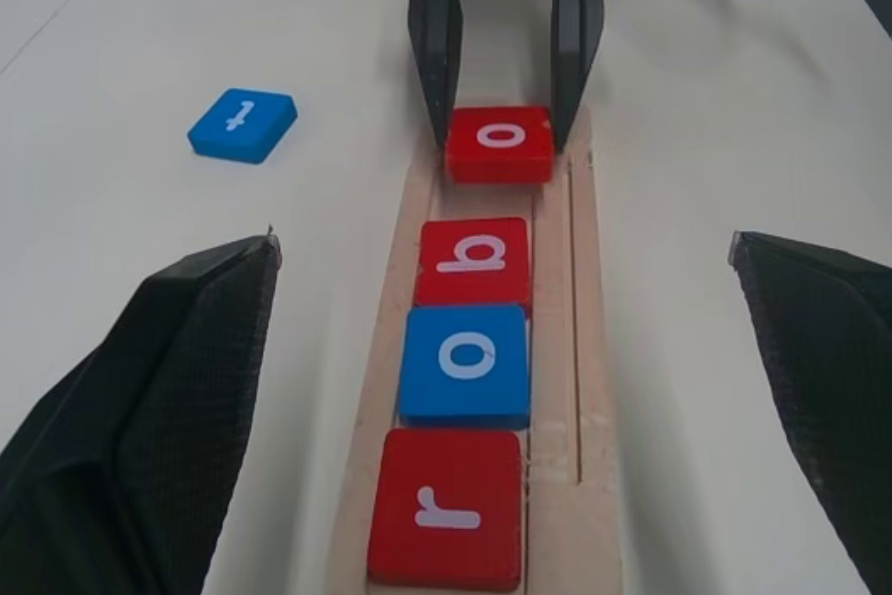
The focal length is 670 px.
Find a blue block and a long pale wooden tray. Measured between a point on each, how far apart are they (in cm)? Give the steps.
Blue block: pixel (466, 354), depth ≈ 14.5 cm
Long pale wooden tray: pixel (573, 500), depth ≈ 12.8 cm
Gap across the image ≈ 3.2 cm
Depth gap = 14.5 − 12.8 = 1.7 cm
Total distance = √(gap across the image² + depth gap²) = √(3.2² + 1.7²) = 3.6 cm
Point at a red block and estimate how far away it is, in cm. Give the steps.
Pixel: (447, 504)
Opposite edges: (375, 508), (520, 511)
Apparent size = √((520 − 375)² + (511 − 508)²) = 145 px
Physical size ≈ 2.7 cm
Distance from the camera = focal length × physical size / apparent size = 670 × 2.7 / 145 = 12.5 cm
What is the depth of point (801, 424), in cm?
8.5
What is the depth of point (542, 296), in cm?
16.5
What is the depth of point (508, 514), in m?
0.122
